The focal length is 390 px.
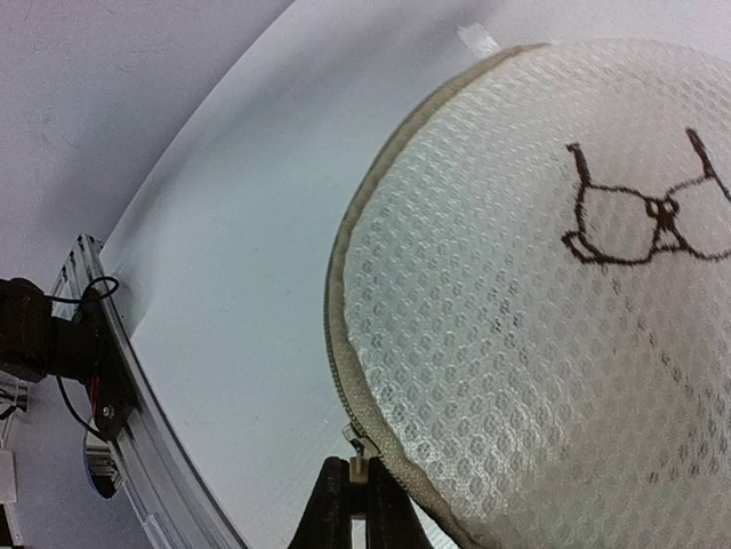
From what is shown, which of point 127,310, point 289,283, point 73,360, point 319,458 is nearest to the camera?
point 319,458

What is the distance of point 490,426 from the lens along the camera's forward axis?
7.3 centimetres

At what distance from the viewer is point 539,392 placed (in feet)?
0.236

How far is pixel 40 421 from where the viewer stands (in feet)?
1.407

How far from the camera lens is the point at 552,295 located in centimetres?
7.9

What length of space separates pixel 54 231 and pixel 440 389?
57.7cm

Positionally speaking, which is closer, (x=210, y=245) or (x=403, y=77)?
(x=403, y=77)

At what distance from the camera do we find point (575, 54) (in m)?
0.097

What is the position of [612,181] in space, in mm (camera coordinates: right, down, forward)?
(64, -24, 82)

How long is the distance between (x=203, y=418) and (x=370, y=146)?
0.258 metres

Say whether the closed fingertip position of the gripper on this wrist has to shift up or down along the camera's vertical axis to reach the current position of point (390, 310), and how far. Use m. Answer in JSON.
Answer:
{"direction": "up", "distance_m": 0.043}

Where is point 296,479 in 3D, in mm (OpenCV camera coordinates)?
(-41, 137, 239)

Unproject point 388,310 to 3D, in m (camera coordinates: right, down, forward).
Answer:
(0.007, 0.008, 0.090)

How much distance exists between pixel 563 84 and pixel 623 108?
1.9cm

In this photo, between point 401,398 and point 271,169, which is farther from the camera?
point 271,169

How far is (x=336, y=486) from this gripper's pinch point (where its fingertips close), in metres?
0.019

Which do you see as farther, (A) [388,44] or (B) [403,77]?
(A) [388,44]

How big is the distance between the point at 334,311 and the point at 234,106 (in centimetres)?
41.4

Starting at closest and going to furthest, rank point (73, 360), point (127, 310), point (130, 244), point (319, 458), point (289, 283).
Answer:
point (319, 458) < point (289, 283) < point (73, 360) < point (127, 310) < point (130, 244)

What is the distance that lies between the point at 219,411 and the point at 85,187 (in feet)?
1.241

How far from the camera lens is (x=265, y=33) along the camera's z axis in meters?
0.464

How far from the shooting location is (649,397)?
2.46 inches

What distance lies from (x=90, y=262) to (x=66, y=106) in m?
0.212

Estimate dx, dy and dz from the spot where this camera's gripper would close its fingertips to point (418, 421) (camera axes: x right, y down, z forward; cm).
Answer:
(1.2, -2.1, -1.7)

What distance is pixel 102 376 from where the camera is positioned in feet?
1.131

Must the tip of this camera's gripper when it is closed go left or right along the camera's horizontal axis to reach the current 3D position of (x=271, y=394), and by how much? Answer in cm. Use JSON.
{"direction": "left", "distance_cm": 6.3}

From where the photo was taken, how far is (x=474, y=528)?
0.210 feet
